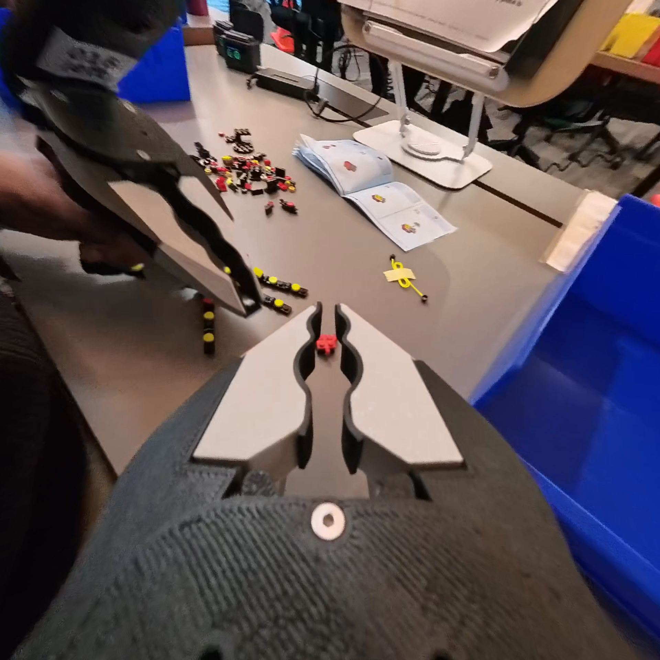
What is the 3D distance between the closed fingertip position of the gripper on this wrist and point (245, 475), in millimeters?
104

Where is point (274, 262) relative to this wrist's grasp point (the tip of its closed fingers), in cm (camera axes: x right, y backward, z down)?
(-6.0, -14.8, -5.9)

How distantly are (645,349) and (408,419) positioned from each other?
37.6 cm

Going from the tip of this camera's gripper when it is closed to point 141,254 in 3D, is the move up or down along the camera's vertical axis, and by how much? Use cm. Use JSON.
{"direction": "up", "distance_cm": 3.8}

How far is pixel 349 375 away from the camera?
112 millimetres

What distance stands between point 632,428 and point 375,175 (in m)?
0.41

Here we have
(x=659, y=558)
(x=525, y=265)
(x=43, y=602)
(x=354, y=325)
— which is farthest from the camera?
(x=525, y=265)

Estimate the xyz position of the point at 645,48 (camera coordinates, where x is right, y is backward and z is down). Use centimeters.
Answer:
(119.2, -104.6, -106.3)

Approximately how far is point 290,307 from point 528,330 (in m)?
0.19

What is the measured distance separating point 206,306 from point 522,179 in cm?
57.7

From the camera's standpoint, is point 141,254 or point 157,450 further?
point 141,254

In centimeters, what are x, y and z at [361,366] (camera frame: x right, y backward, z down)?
(1.1, -9.3, 1.2)

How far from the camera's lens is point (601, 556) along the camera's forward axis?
0.14 metres

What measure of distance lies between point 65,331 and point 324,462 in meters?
0.23

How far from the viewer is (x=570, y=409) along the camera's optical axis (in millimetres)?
239

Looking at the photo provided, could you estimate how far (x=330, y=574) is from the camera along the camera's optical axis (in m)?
0.04

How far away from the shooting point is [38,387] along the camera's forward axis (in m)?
0.18

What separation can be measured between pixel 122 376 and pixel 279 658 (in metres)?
0.23

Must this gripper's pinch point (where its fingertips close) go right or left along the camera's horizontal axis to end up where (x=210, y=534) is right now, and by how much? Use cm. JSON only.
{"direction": "left", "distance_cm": 2.1}

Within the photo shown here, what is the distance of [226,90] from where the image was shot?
56.6 cm

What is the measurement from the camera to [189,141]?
427 millimetres

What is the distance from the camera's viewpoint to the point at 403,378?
86 mm

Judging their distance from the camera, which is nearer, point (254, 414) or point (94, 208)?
point (254, 414)

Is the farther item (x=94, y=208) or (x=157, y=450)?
(x=94, y=208)

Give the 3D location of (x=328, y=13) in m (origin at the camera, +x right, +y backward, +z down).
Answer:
(-0.008, -1.757, -2.005)

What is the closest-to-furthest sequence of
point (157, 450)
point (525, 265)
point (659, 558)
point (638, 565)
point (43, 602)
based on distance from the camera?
point (157, 450), point (638, 565), point (43, 602), point (659, 558), point (525, 265)

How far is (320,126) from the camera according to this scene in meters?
0.52
